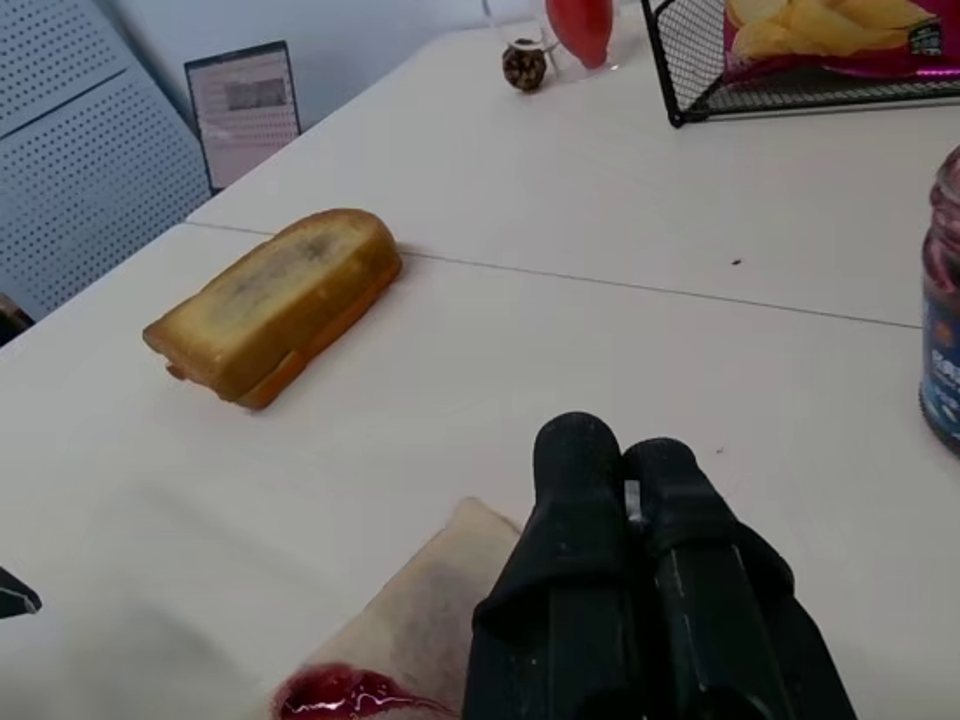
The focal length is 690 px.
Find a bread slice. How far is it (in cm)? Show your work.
Pixel: (284, 303)
Endpoints: (189, 378), (389, 233)
Apparent span = √((389 - 189)² + (378 - 233)²) = 247 px
Real span ≈ 13.5 cm
Depth = focal length · real span / apparent span = 690 · 13.5 / 247 = 37.7 cm
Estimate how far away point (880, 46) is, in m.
0.344
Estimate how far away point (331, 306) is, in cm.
37.5
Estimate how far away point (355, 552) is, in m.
0.259
